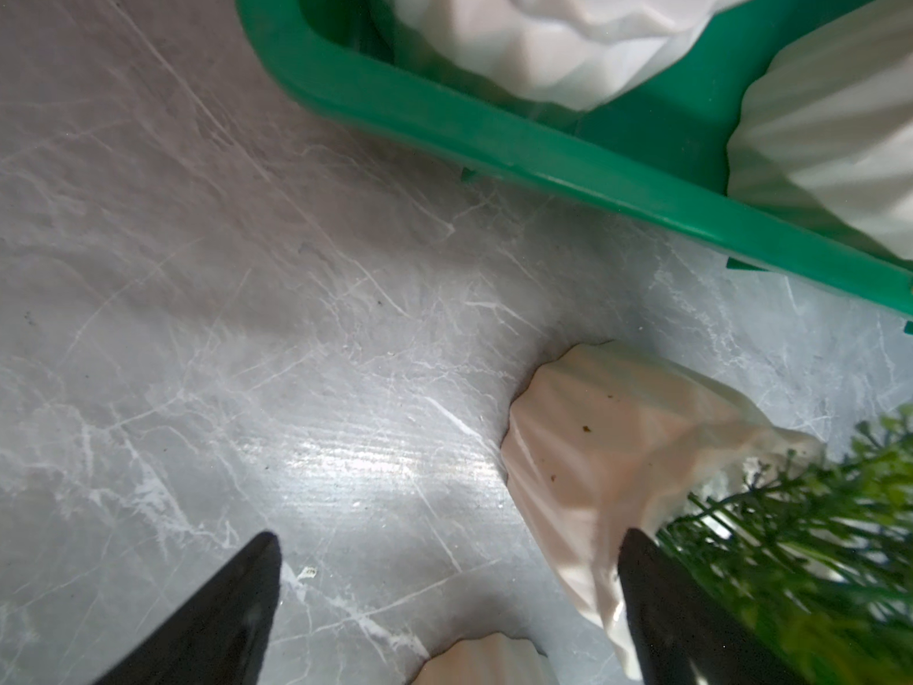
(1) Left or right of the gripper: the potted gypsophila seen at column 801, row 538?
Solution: right
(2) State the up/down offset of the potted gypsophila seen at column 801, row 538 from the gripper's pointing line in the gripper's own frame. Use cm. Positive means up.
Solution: 1
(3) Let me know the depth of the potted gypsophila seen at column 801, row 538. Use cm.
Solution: 9
